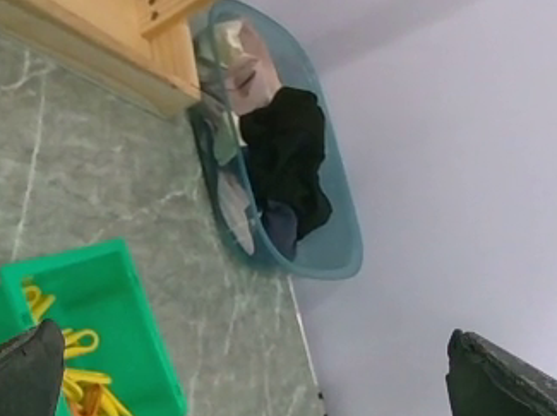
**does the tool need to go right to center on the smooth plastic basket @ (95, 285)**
No.

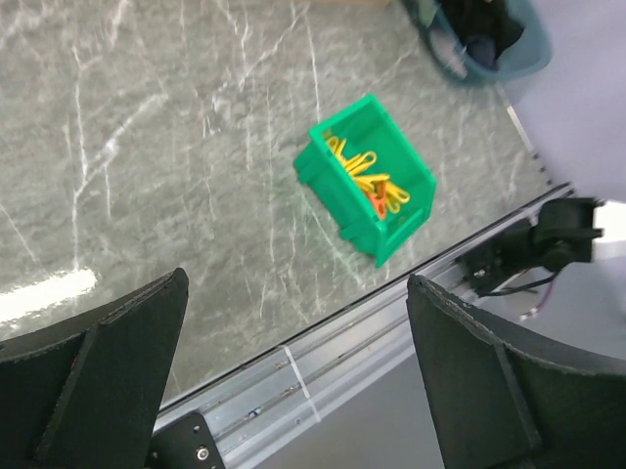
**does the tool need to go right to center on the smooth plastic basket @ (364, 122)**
Yes.

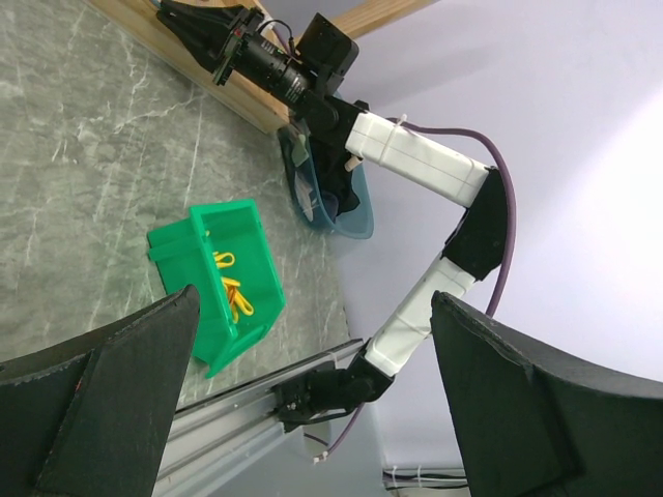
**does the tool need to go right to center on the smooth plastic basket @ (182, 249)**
No.

